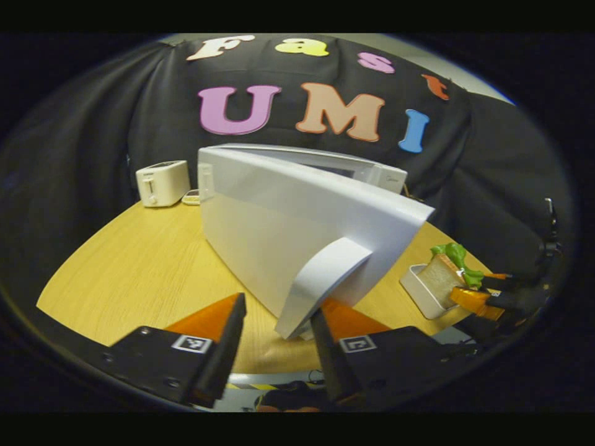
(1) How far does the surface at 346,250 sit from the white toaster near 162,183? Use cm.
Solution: 57.6cm.
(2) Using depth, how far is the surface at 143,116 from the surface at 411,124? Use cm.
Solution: 115.3cm.
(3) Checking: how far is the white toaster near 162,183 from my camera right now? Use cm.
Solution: 47.0cm.
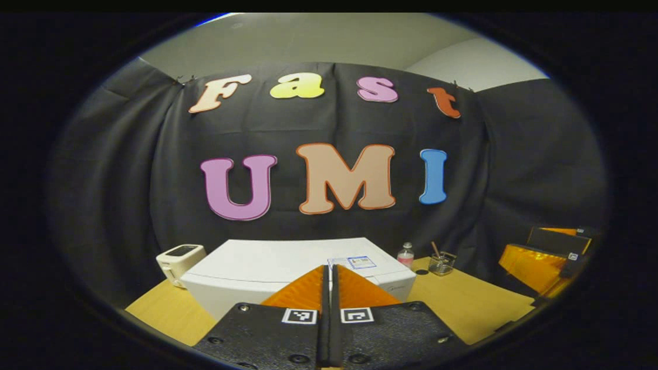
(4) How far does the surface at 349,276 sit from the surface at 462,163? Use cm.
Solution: 90.6cm.
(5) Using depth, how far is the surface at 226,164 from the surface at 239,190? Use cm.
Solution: 11.9cm.
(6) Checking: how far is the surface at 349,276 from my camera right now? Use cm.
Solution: 11.2cm.
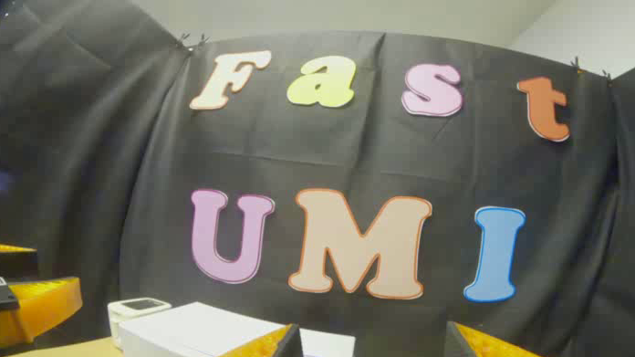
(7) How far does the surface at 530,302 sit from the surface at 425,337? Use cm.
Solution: 32.8cm.
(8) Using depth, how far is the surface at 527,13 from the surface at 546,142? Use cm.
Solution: 172.0cm.
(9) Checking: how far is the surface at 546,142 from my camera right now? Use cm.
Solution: 71.7cm.
